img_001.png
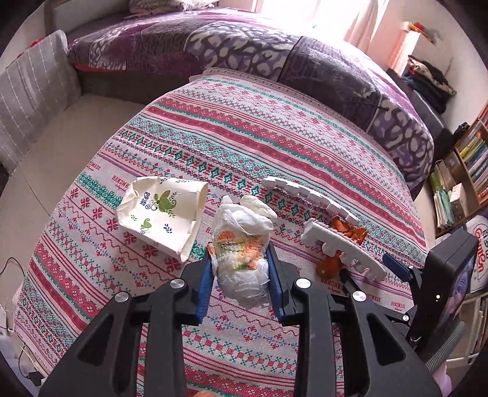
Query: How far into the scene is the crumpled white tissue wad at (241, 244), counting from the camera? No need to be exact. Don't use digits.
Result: Four inches
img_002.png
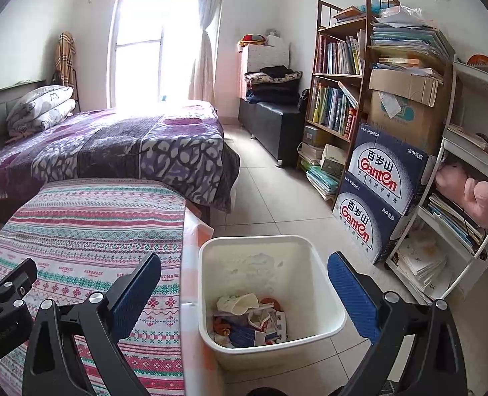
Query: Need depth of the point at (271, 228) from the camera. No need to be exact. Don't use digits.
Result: Thirty-four inches
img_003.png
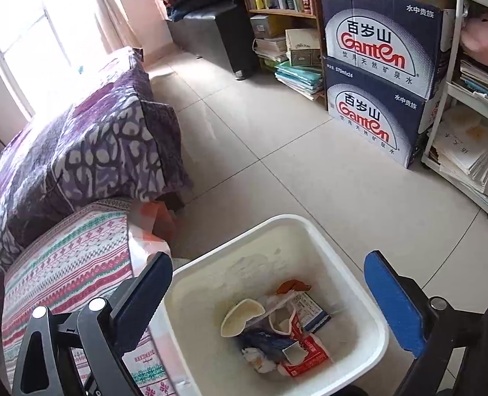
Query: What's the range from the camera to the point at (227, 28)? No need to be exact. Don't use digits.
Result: Thirty-five inches
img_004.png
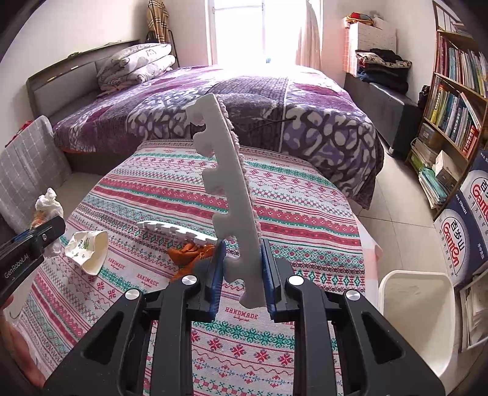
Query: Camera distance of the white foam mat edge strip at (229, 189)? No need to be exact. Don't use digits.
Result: Four inches
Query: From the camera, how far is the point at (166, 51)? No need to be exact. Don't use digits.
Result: Fifty-three inches
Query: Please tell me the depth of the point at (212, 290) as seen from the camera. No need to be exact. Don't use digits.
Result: Three inches
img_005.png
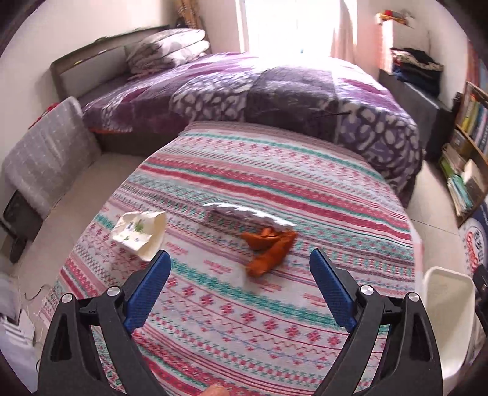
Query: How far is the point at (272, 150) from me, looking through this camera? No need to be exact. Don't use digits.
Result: Fifteen inches
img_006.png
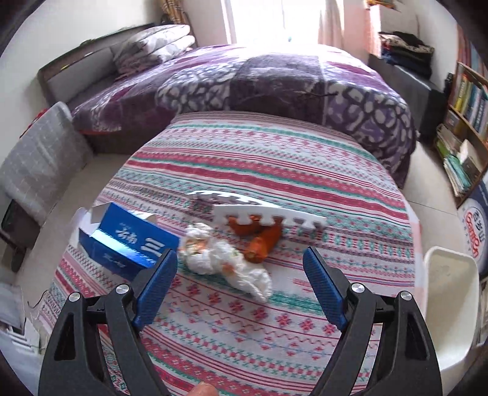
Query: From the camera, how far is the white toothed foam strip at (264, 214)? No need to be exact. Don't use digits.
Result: Nine inches
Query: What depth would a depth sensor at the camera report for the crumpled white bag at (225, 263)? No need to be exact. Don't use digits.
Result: Eight inches
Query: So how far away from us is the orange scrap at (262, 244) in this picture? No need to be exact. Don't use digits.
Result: Eight inches
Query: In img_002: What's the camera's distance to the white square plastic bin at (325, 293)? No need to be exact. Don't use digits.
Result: Twelve inches
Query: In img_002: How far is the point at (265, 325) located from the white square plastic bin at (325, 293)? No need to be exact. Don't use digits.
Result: Eight inches
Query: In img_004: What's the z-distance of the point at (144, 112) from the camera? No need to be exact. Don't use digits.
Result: Twenty-one inches
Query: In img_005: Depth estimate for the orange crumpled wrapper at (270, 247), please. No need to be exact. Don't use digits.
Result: Nine inches
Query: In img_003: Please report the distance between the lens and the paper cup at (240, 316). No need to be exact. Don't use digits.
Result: Sixteen inches
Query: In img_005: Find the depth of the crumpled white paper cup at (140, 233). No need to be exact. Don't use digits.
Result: Ten inches
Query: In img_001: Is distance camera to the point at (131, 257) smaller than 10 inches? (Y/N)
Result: Y
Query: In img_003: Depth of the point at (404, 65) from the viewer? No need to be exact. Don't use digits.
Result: Sixteen inches
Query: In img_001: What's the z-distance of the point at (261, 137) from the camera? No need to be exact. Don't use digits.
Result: Ten inches
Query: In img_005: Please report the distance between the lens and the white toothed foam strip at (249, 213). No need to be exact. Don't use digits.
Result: Eleven inches
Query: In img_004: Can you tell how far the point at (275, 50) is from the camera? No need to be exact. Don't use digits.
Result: Seventy-two inches
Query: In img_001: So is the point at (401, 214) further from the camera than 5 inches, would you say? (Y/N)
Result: Y
